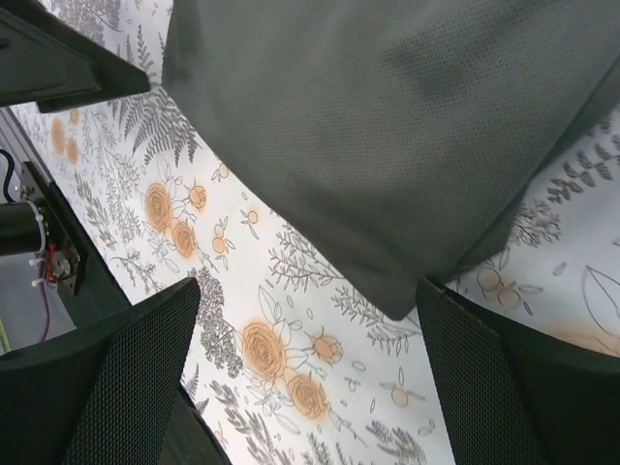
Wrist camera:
The actual distance between the point at 517,133 and the point at 571,405 is close to 8.4 centimeters.
The estimated depth of the point at 458,283 from the camera is 16.3 centimeters.
The front-to-back separation from the point at 203,223 back to the point at 0,163 is 27.1 centimeters.
Between the point at 571,405 and the point at 177,294, the one closer to the camera is the point at 571,405.
